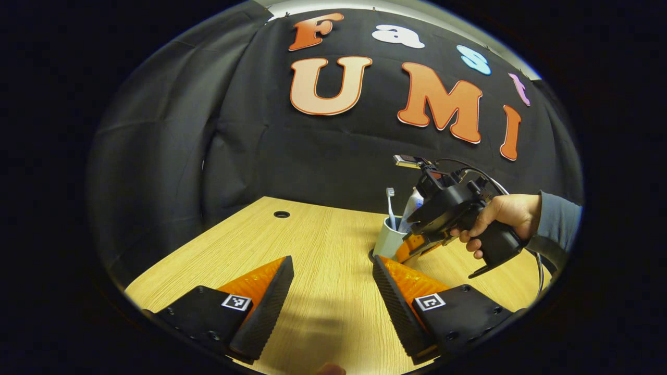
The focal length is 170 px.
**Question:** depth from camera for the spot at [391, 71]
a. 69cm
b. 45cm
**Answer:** b

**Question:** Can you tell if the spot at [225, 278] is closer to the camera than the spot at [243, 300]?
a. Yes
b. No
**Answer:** b

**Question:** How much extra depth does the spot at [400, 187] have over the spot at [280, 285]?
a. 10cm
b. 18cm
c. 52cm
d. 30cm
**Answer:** c

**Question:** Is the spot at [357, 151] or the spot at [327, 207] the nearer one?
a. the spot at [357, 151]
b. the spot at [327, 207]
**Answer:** a

